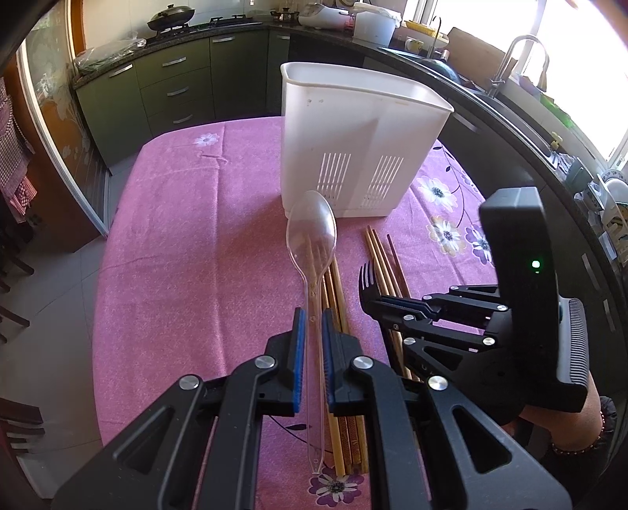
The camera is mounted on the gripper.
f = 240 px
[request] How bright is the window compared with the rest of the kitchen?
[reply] The window is much brighter than the rest of the room and looks washed out to white.
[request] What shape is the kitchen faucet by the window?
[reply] It has a tall neck that curves over in a hook-like arch.
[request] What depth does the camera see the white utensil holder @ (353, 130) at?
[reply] Approximately 6.6 inches.
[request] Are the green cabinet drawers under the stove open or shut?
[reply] Shut
